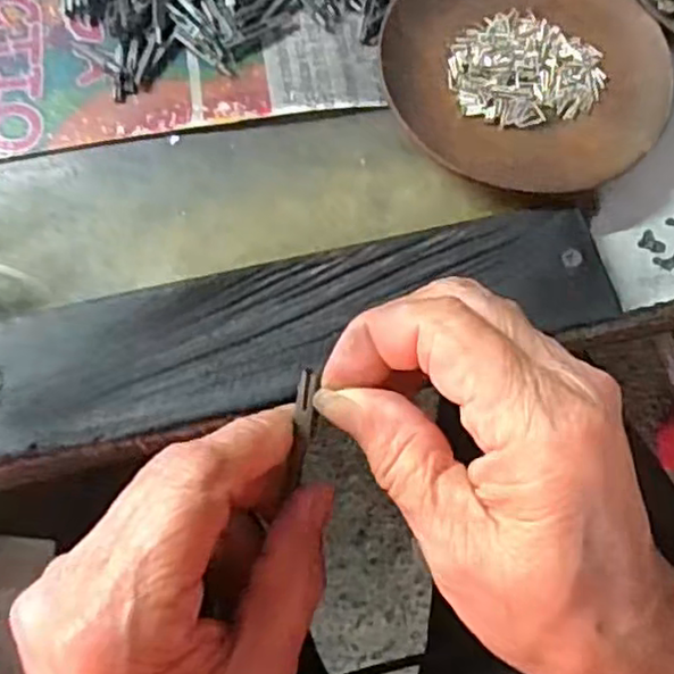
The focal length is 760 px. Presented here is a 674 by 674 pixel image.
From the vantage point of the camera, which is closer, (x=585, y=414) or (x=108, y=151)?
(x=585, y=414)

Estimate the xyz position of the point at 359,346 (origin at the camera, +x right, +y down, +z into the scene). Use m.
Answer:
(0.006, 0.002, 0.199)

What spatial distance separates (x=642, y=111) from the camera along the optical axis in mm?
286

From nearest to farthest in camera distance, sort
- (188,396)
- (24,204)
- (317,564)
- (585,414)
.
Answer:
(585,414) → (317,564) → (188,396) → (24,204)

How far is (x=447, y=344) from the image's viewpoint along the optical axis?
18.1cm

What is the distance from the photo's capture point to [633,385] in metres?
0.940

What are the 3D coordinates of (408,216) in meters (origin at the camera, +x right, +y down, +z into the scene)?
(0.028, -0.047, 0.290)

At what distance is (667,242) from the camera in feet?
0.928

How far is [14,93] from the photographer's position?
0.317 meters

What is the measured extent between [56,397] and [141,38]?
0.153 metres

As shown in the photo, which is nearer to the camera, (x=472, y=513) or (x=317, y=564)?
(x=472, y=513)

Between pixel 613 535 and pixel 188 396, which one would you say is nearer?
pixel 613 535

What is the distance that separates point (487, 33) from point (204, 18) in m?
0.118

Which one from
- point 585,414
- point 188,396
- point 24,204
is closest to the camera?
point 585,414

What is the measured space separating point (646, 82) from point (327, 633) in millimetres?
303

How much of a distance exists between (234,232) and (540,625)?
17.9 centimetres

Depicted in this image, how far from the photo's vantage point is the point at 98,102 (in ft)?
1.023

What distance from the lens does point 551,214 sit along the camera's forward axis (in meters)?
0.277

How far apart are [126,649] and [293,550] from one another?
2.01 inches

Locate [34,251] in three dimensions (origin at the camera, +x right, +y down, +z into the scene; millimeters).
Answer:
(-112, -32, 293)

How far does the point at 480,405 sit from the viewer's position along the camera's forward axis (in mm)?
176

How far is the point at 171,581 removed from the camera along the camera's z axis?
0.584 ft

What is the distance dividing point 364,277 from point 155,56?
0.134 meters
